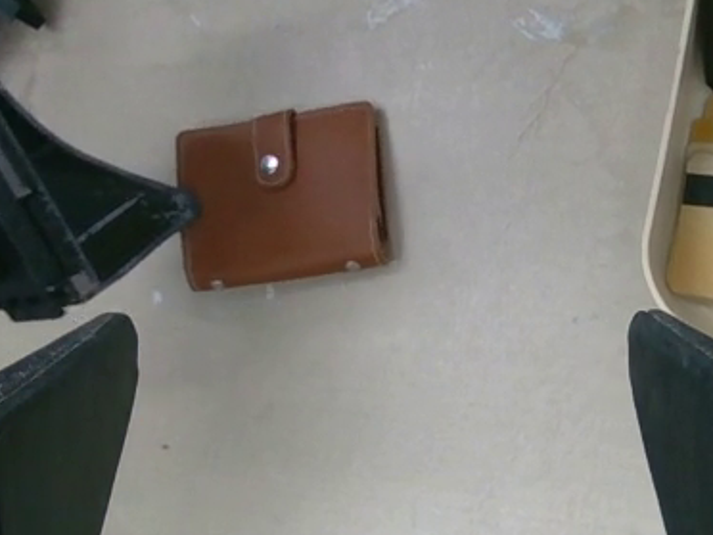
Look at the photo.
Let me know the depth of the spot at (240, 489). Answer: around 42.1 centimeters
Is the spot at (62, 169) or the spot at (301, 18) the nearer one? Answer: the spot at (62, 169)
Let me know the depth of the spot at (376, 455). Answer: around 39.0 centimeters
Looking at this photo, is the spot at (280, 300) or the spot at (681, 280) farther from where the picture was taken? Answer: the spot at (280, 300)
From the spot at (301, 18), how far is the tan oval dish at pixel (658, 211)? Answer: around 21.1 centimeters
